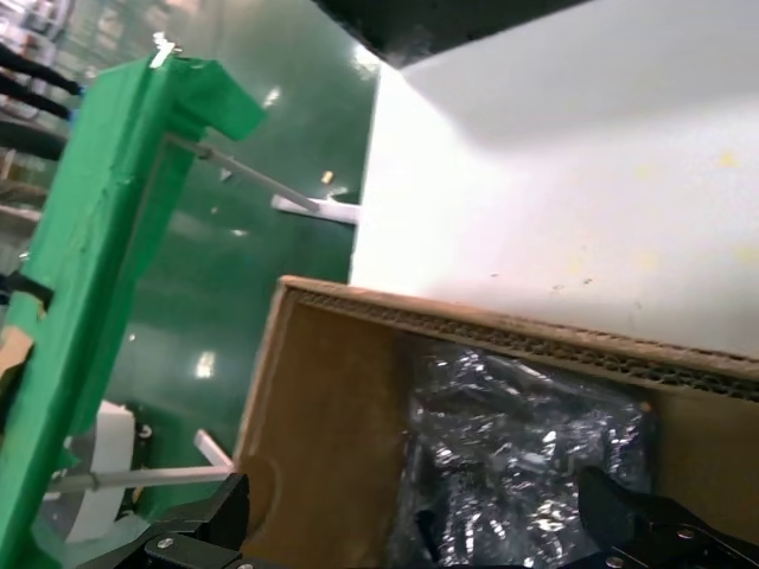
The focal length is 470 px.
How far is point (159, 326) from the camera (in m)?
2.277
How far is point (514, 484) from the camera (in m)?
0.268
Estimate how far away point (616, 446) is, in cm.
24.5
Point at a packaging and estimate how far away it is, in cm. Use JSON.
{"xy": [521, 439], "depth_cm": 27.2}
